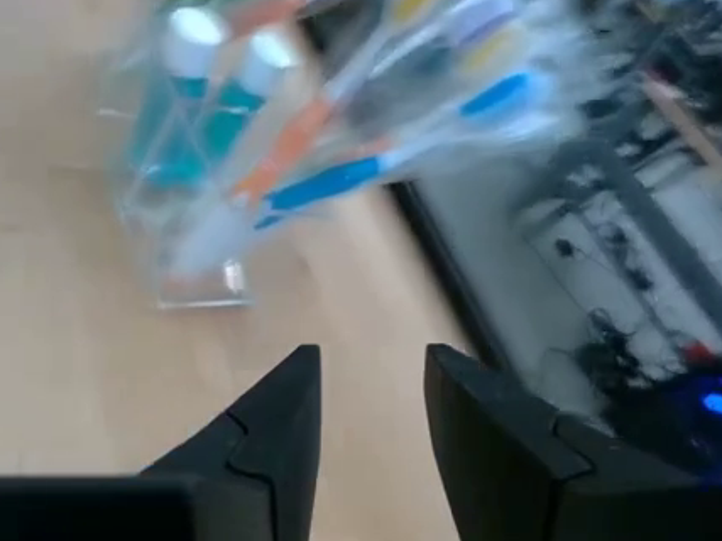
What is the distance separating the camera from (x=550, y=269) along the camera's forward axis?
271.7cm

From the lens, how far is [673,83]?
2.586 m

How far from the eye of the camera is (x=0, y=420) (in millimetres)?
184

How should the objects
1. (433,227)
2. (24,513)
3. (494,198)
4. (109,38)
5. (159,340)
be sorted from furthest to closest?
(494,198) → (433,227) → (109,38) → (159,340) → (24,513)

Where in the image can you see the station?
(281, 134)

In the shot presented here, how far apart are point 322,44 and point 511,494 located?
1.608 ft

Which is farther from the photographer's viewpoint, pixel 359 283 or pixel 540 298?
pixel 540 298

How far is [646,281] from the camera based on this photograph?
248.6cm

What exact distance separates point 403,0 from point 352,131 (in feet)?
0.152

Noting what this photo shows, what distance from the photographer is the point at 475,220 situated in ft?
8.209

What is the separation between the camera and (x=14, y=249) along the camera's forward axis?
0.722 ft

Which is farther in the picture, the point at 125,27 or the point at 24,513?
the point at 125,27

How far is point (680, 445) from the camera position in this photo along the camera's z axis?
6.792 feet

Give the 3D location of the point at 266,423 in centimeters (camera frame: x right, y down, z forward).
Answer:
(-1.2, 2.0, 7.0)

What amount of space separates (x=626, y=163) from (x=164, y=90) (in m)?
2.722

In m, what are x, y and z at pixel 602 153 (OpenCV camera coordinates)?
(1.105, -0.541, 2.597)

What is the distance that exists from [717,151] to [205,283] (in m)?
2.565

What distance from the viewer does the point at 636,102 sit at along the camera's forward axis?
266.9 cm
